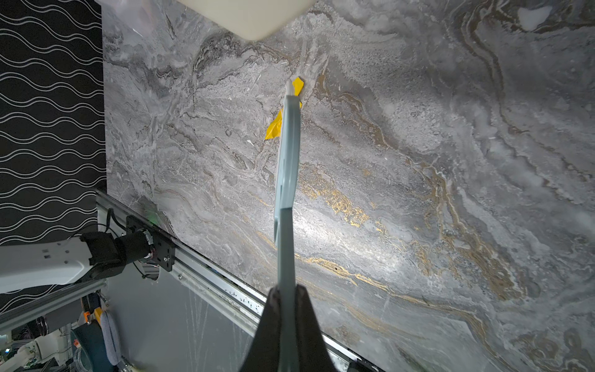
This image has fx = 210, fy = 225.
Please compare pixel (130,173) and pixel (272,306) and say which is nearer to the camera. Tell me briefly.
Pixel (272,306) is the nearer one.
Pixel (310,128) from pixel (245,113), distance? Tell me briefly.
Around 11.8 cm, point to point.
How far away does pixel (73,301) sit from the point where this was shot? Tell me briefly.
I'd estimate 74.5 cm.
